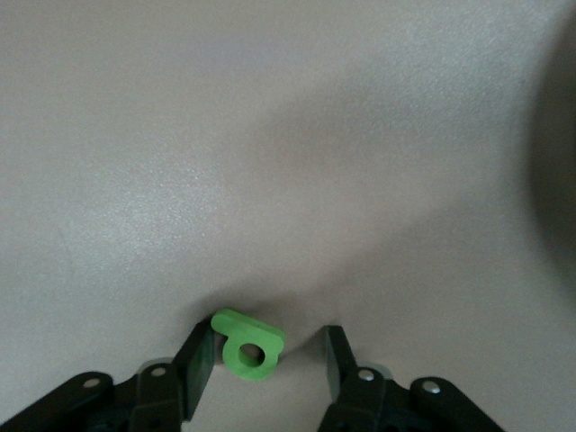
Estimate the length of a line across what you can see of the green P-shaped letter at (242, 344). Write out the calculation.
Real size ≈ 2.5 cm
Opposite edges: (232, 372), (253, 318)
Size in pixels = √((253 - 232)² + (372 - 318)²) = 58 px
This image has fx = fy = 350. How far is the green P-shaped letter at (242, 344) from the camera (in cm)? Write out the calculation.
Distance from the camera = focal length · real size / size in pixels = 350 · 2.5 / 58 = 15.1 cm
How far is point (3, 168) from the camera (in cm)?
14.5
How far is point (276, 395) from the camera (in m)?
0.16
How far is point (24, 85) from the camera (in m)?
0.14
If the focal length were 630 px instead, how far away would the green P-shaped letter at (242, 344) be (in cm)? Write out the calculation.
Distance from the camera = focal length · real size / size in pixels = 630 · 2.5 / 58 = 27.2 cm
